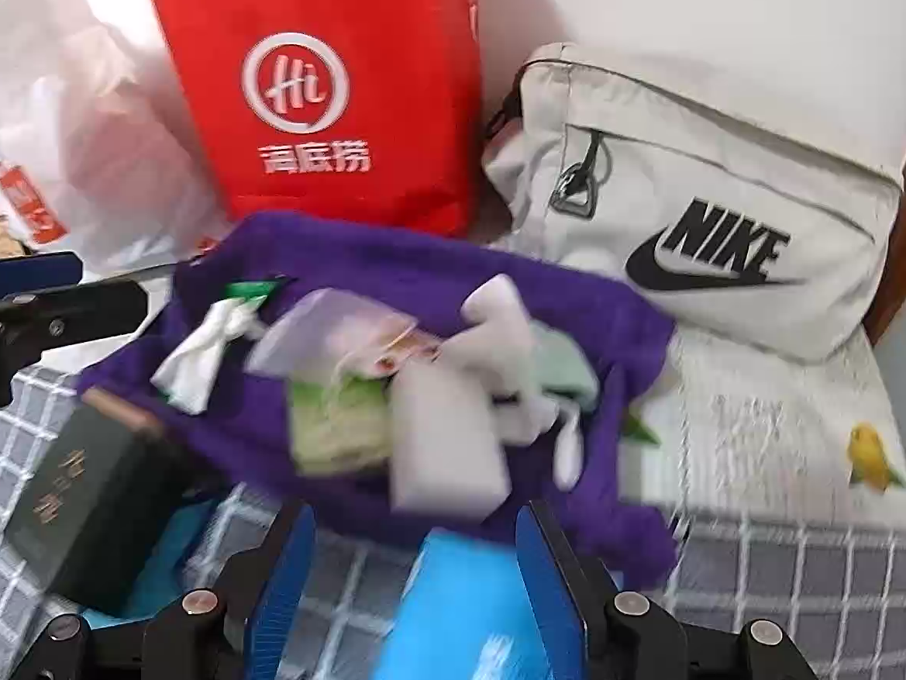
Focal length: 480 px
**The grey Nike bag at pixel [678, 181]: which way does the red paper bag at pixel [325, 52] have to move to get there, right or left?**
right

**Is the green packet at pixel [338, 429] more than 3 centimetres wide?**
yes

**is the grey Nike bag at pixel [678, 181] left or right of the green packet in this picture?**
right

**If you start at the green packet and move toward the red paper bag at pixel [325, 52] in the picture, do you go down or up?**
up

